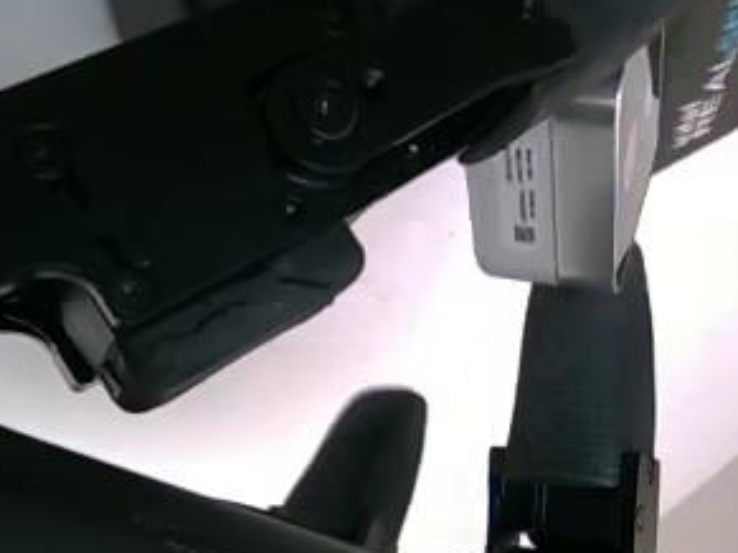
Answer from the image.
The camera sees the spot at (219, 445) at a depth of 303 millimetres.
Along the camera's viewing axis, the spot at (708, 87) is 284 millimetres out.
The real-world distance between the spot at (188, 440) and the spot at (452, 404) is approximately 124 millimetres.
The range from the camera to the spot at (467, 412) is 395 millimetres.
